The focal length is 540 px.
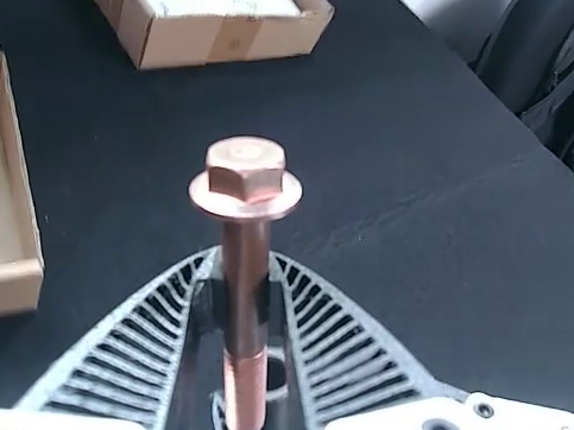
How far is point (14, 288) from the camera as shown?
0.258 meters

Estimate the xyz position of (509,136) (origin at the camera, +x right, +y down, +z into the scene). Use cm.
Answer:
(26.0, -9.3, 63.0)

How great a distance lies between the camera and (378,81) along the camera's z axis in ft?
1.889

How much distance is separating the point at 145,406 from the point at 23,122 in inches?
12.12

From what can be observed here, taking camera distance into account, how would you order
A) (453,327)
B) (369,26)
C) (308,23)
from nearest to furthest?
(453,327) < (308,23) < (369,26)

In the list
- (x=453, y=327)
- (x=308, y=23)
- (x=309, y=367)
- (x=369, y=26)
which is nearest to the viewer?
(x=309, y=367)

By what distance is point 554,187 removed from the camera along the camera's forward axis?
60.1 cm

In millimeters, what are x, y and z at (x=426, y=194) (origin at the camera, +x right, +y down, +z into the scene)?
(126, -19, 490)

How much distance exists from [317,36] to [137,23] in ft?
0.647

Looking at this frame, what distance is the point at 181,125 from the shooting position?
0.404 m

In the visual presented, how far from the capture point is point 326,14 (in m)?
0.518

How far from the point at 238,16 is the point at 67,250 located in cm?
25.1

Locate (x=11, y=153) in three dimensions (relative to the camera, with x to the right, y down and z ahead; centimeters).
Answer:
(-15.7, -3.5, 30.9)

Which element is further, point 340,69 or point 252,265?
point 340,69

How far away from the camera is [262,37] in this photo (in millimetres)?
486

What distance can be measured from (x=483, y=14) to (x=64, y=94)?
2.785 feet

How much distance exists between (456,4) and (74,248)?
81.4cm

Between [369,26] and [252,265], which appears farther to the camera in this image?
[369,26]

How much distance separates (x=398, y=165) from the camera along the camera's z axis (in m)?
0.499

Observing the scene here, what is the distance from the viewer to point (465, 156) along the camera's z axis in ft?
1.837

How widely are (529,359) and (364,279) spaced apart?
0.145m

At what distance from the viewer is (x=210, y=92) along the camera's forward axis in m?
0.444

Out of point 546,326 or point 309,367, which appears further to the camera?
point 546,326
